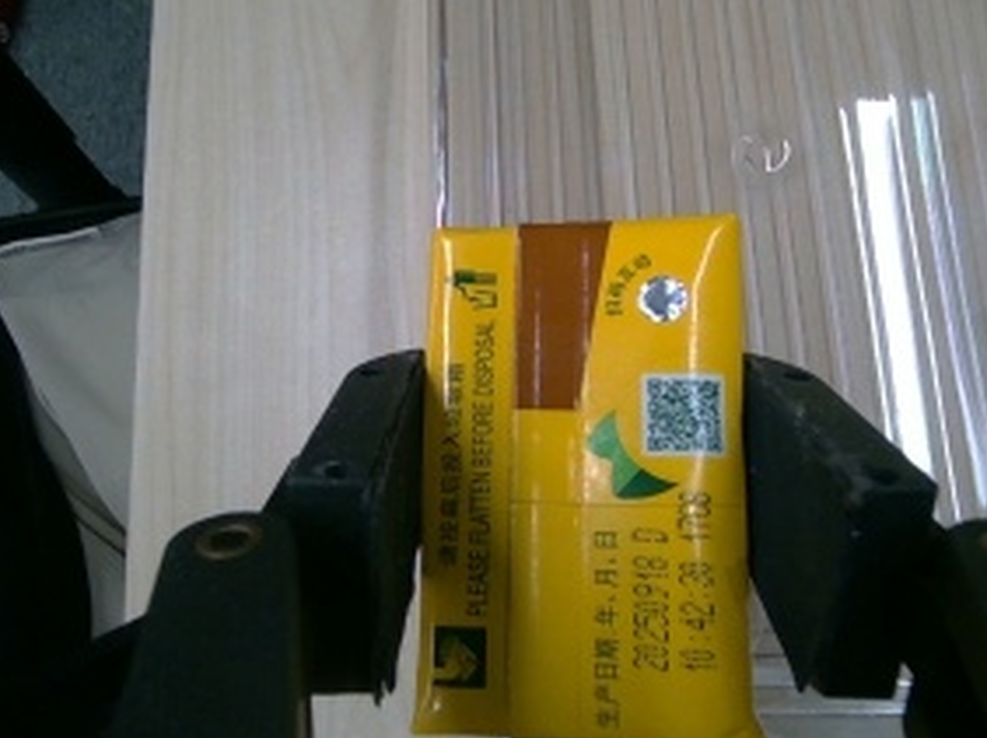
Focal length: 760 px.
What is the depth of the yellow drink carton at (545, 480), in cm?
8.4
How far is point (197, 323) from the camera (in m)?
0.23
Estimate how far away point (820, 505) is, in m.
0.07
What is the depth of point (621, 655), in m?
0.08
